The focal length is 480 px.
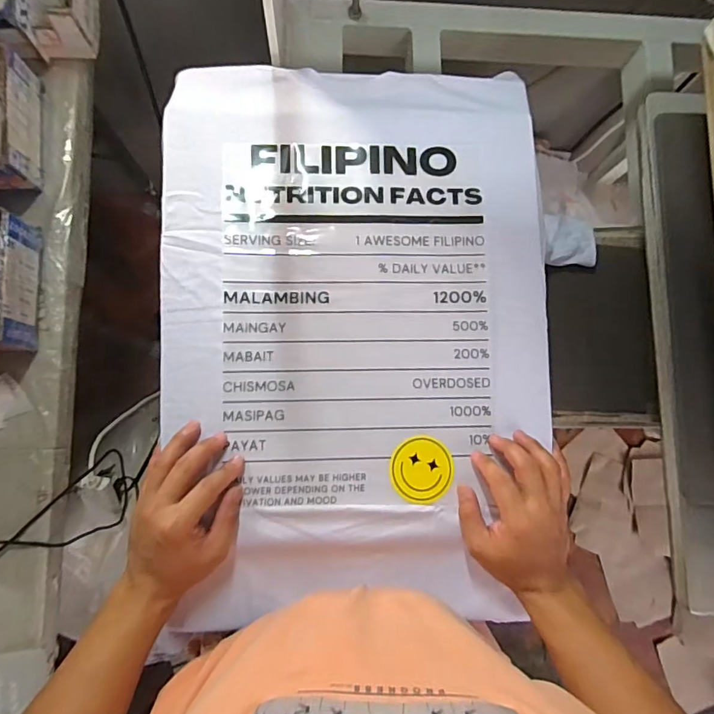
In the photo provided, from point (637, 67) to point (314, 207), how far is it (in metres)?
0.583

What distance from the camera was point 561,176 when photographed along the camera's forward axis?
1123 mm

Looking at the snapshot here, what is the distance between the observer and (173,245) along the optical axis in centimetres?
49.5

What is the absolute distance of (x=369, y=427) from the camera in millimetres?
490

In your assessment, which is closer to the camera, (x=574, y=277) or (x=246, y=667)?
(x=246, y=667)

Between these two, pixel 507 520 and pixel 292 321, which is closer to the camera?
pixel 507 520

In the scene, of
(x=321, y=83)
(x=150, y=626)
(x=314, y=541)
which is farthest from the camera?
(x=321, y=83)

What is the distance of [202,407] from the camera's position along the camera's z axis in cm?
47.6

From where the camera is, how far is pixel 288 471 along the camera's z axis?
1.571 ft

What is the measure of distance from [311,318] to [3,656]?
1.779 feet

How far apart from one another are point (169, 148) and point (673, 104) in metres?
0.578

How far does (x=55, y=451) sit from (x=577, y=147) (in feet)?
3.901

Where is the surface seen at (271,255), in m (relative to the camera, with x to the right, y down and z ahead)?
(-0.091, -0.107, 0.503)

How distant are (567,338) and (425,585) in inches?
17.34

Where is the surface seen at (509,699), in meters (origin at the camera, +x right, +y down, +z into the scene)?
(0.086, 0.195, 0.272)

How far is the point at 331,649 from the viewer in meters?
0.328

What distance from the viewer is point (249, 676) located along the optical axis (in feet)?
0.974

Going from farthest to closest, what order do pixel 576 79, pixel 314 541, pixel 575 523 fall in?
pixel 575 523, pixel 576 79, pixel 314 541

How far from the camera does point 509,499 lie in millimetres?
445

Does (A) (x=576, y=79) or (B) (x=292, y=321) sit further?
(A) (x=576, y=79)

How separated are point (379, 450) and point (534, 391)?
177 millimetres

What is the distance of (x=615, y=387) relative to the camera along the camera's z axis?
678 mm

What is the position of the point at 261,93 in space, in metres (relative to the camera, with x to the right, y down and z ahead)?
(-0.106, -0.292, 0.530)
